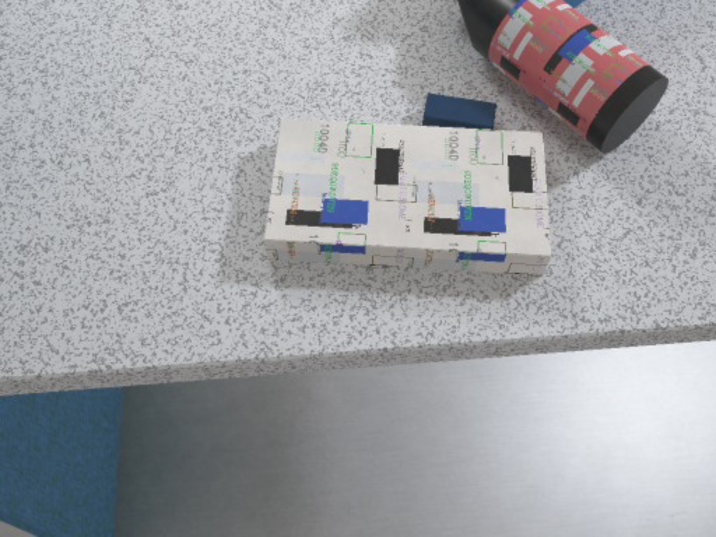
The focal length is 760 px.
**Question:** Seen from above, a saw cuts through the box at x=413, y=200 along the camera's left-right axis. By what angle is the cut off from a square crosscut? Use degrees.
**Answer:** 87

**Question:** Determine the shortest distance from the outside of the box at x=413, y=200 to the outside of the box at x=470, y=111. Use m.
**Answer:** 0.01

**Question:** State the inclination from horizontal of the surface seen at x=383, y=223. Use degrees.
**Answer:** 0

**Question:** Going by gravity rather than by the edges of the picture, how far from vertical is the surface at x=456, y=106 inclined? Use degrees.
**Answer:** 90

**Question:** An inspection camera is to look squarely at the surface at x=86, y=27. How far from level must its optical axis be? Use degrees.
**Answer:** 90

